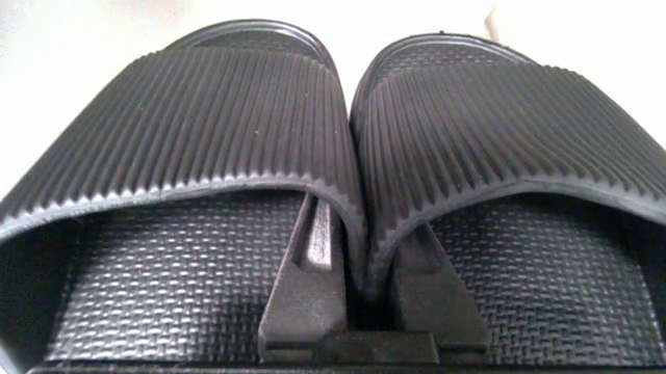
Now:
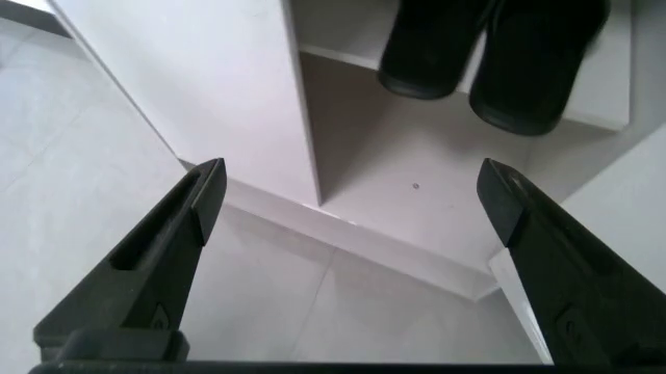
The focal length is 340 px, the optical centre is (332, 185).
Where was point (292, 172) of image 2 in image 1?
out of view
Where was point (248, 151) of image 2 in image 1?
out of view
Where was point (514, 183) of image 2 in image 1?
on the gripper
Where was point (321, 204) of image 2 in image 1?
out of view
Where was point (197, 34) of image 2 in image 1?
out of view
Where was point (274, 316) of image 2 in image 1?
out of view
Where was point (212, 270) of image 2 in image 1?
out of view
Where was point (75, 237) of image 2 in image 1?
out of view
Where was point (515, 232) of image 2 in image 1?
on the gripper
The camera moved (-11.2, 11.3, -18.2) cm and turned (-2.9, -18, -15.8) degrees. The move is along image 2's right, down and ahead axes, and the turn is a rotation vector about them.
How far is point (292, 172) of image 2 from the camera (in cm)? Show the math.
Match in image 1: out of view, so can't triangulate
Depth by eye ≈ 44.4 cm
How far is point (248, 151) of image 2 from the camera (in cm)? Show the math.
Match in image 1: out of view, so can't triangulate
Depth by eye ≈ 44.4 cm
